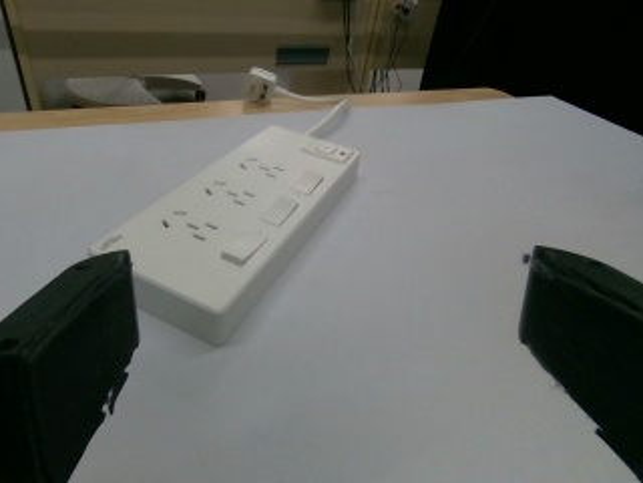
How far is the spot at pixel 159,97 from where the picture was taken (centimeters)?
around 193.2 centimeters

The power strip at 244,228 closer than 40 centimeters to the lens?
yes

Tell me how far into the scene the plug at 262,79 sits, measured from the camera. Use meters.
around 0.521 meters

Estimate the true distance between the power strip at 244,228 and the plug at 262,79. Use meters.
around 0.323 meters

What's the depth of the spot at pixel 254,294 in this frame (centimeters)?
around 23.6 centimeters

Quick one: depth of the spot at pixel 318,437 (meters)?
around 0.189 meters

